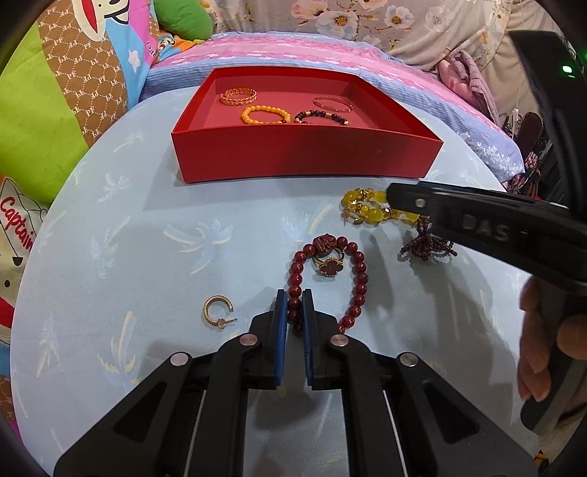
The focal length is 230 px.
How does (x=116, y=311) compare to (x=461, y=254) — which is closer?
(x=116, y=311)

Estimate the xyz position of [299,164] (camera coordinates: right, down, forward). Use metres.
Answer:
(0.005, -0.059, 0.175)

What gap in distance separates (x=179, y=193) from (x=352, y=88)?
339 millimetres

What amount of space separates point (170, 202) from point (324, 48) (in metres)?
0.86

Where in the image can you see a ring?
(327,265)

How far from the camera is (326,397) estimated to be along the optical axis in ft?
0.32

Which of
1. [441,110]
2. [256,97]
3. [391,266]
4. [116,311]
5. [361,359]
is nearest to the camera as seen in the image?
[361,359]

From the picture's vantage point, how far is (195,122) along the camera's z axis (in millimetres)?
190

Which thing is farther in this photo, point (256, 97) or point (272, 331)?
point (256, 97)

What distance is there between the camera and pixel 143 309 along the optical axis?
0.11 meters

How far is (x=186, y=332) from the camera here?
4.28 inches

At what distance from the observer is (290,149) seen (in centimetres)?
16.1

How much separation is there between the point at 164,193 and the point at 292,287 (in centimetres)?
13.1

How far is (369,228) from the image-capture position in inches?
6.50

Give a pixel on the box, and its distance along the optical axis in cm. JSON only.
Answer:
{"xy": [308, 156], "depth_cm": 16.9}

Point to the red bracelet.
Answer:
[361, 273]

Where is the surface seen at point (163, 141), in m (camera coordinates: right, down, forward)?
(-0.150, -0.112, 0.211)

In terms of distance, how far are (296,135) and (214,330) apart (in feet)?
0.46

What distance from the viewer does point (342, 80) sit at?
31.3 cm

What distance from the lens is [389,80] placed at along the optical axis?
1.344ft
